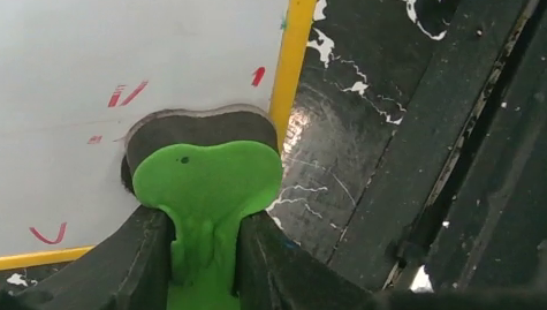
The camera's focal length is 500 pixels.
(1) Tell me the distance from the viewpoint to pixel (290, 29).
Options: 0.059 meters | 0.113 meters | 0.216 meters | 0.031 meters
Solution: 0.113 meters
(2) Which of pixel (127, 113) and pixel (470, 110) is at the front, depth-wise?
Options: pixel (470, 110) | pixel (127, 113)
Solution: pixel (127, 113)
(3) Can you tell if pixel (194, 134) is more than 0.07 meters away from the camera?
Options: Yes | No
Solution: Yes
